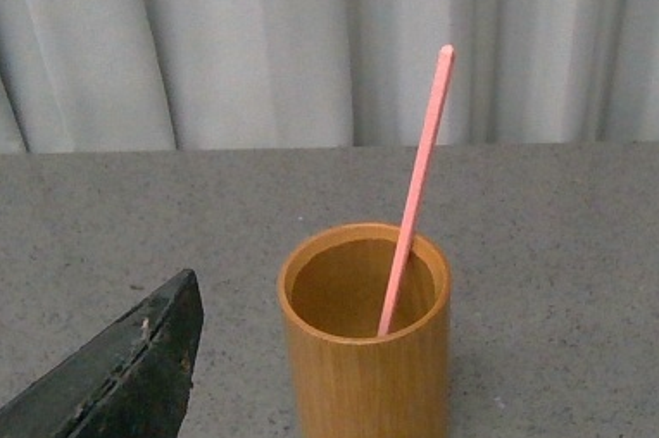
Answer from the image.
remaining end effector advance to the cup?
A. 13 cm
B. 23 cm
A
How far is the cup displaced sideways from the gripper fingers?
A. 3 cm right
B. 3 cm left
B
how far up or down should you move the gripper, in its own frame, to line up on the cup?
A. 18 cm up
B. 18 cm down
B
